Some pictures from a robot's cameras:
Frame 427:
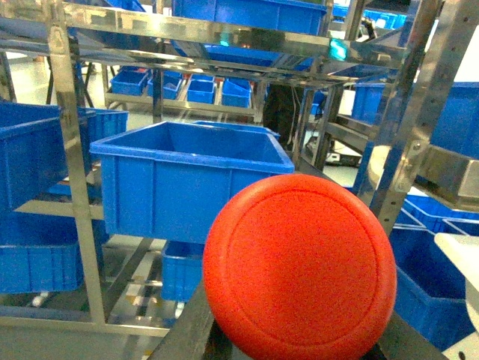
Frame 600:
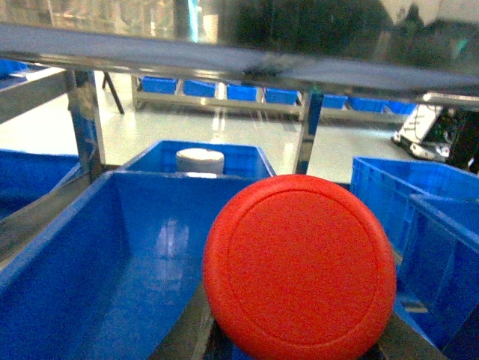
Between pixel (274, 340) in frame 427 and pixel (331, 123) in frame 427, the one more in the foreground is pixel (274, 340) in frame 427.
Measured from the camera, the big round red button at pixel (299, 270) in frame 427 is 0.063 m away.
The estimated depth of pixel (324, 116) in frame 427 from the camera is 1.285 m.
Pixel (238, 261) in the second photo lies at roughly 0.063 m from the camera.
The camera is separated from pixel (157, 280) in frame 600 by 0.532 m.
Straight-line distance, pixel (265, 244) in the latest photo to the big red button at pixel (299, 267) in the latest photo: 0.008 m.
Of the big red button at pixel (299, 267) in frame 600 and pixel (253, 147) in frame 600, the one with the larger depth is pixel (253, 147) in frame 600.
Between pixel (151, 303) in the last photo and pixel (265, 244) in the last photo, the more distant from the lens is pixel (151, 303) in the last photo.
